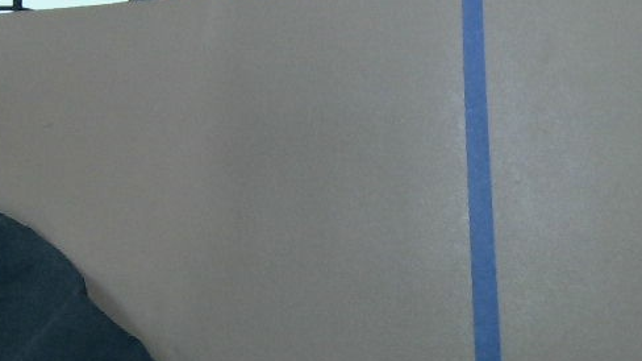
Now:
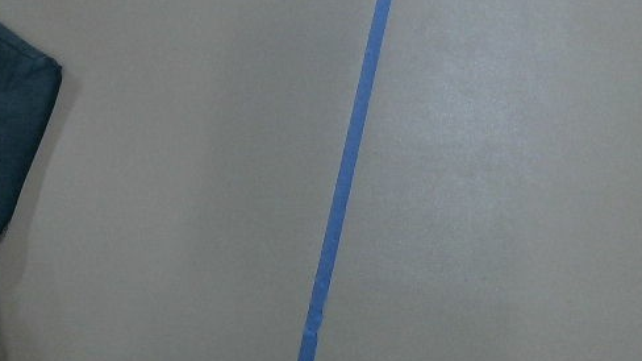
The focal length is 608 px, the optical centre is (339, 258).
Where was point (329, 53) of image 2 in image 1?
[437, 118]
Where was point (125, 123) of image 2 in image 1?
[133, 295]
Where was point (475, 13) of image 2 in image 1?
out of view
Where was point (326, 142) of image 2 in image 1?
[474, 259]
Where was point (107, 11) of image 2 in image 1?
[86, 133]
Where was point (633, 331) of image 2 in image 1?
out of view
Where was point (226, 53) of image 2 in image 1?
[275, 153]
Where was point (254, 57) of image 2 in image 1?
[320, 150]
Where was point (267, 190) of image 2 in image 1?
out of view
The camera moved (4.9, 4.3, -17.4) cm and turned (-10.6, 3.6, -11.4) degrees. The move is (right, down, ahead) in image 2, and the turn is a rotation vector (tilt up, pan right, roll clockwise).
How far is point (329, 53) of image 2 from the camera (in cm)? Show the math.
In image 1: (437, 118)
Lens distortion: small
Corrected for the turn = (437, 118) rotated by (10.6, -3.6, 11.4) degrees = (441, 16)
Disparity in x = 441 - 329 = 112 px
Pixels from centre = 441 - 339 = 102 px
Depth = (focal length · move right - pixels from centre · move ahead) / disparity = (608 · 4.9 - 102 · (-17.4)) / 112 = (2979.2 - (-1774.8)) / 112 = 4754 / 112 = 42.4 cm
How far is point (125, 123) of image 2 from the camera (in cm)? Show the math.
In image 1: (133, 295)
Lens distortion: small
Corrected for the turn = (133, 295) rotated by (10.6, -3.6, 11.4) degrees = (95, 135)
Disparity in x = 95 - 125 = -30 px
Pixels from centre = 95 - 339 = -244 px
Depth = (focal length · move right - pixels from centre · move ahead) / disparity = (608 · 4.9 - (-244) · (-17.4)) / (-30) = (2979.2 - 4245.6) / (-30) = -1266.4 / (-30) = 42.2 cm
